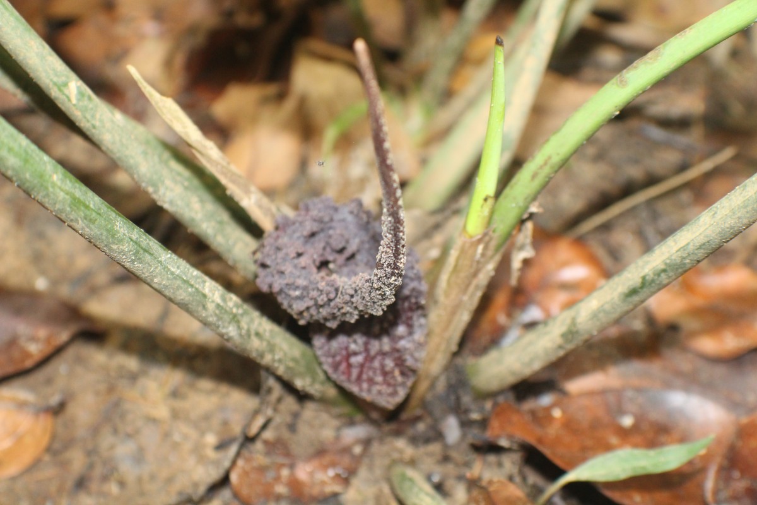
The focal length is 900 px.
1. Grasp planning: width of the purple-brown bract at (354, 278)?
A. 5.3 cm
B. 12.4 cm
C. 3.5 cm
D. 8.1 cm
C. 3.5 cm
2. Which has the lower depth value, the purple-brown bract at (354, 278) or the brown fallen leaf at (537, 288)?
A. the purple-brown bract
B. the brown fallen leaf
A. the purple-brown bract
